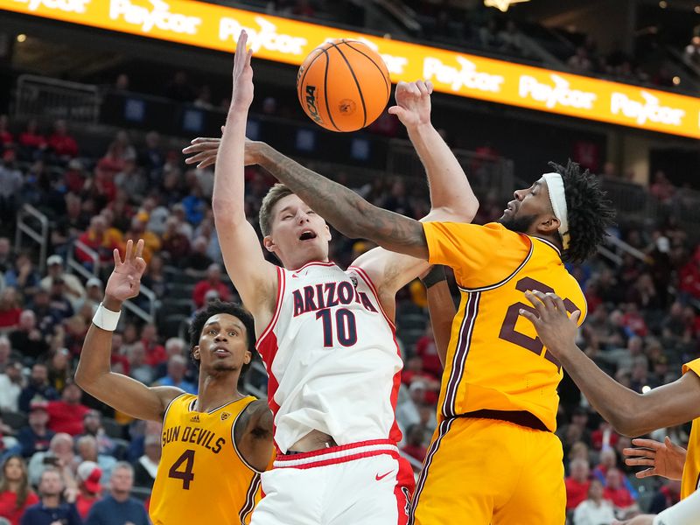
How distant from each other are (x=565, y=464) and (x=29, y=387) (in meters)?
6.14

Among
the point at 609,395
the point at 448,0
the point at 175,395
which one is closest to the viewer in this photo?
the point at 609,395

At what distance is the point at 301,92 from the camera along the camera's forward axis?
5039mm

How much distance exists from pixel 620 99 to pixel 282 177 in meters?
15.9

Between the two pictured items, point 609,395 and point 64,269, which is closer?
point 609,395

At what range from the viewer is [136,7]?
15.3 meters

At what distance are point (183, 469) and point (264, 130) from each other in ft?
51.2

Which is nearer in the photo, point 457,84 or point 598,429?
point 598,429

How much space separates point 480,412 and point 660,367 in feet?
41.3

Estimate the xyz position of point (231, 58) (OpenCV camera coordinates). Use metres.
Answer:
(-1.77, -3.05, 16.48)

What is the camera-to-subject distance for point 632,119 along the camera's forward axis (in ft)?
63.3

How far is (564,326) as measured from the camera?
3768 millimetres

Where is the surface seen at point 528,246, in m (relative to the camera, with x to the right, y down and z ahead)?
(0.73, -0.07, 4.54)

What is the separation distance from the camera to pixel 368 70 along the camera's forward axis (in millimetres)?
5039

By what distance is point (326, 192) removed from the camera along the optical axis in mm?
4297

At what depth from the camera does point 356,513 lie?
405 centimetres

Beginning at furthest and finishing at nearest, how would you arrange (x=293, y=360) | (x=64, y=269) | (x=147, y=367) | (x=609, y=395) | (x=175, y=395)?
(x=64, y=269), (x=147, y=367), (x=175, y=395), (x=293, y=360), (x=609, y=395)

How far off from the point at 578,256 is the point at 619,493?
8035mm

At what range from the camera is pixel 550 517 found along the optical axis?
446cm

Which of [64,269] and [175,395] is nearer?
[175,395]

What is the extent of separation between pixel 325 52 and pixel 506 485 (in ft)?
6.85

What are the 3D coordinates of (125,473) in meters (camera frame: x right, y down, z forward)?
(-1.81, 1.70, 8.89)

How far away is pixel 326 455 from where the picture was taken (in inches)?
163
